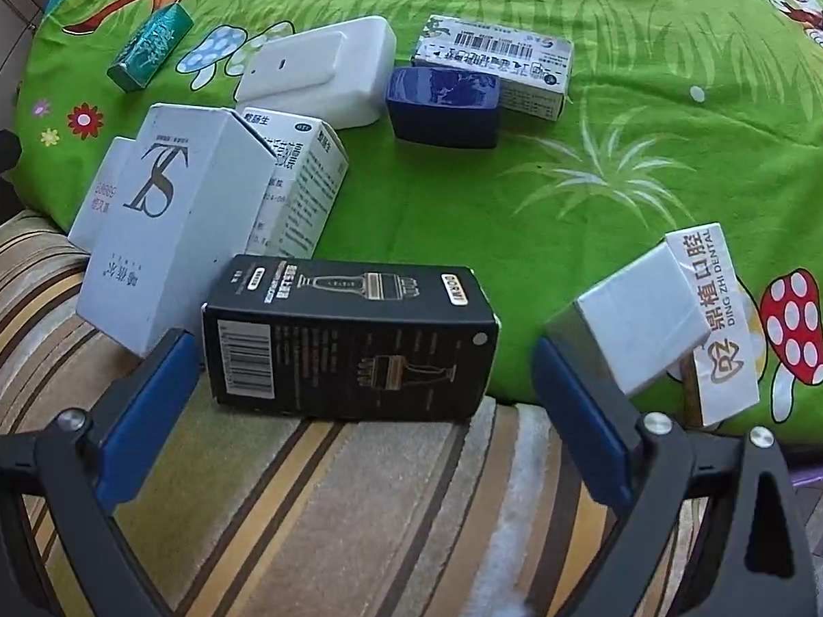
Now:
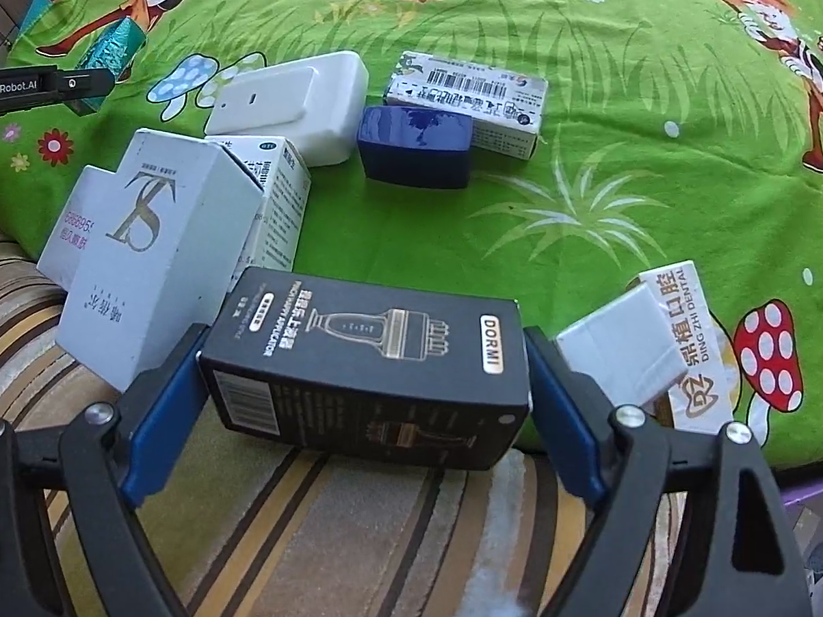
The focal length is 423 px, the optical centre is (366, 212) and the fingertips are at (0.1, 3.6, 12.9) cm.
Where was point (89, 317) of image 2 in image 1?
[108, 284]
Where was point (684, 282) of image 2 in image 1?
[711, 245]
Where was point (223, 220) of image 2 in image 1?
[235, 185]
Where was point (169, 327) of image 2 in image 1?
[182, 290]
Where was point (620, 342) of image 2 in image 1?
[643, 304]
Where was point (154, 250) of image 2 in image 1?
[168, 215]
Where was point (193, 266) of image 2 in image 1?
[207, 229]
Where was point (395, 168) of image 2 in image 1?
[424, 128]
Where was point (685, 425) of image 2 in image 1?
[710, 391]
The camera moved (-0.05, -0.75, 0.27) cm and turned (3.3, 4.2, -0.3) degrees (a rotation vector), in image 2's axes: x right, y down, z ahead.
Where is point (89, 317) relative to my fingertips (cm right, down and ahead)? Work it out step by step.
In image 1: (108, 284)
Lens distortion: too large to triangulate
Depth: about 11.0 cm
Right of the camera: about -8.8 cm
Down from the camera: about 3.4 cm
From the fingertips = (right, down, depth) - fingertips = (-8.8, 3.4, 11.0) - (0.1, 3.6, 12.9) = (-8.9, -0.2, -1.9) cm
If I closed now, would that point be between the fingertips? no
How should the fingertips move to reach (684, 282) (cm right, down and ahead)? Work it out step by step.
In image 1: (711, 245)
Lens distortion: too large to triangulate
Depth: about 13.4 cm
Right of the camera: about 12.9 cm
Down from the camera: about 2.9 cm
From the fingertips = (right, down, depth) - fingertips = (12.9, 2.9, 13.4) - (0.1, 3.6, 12.9) = (12.8, -0.7, 0.5) cm
If I closed now, would that point be between the fingertips? no
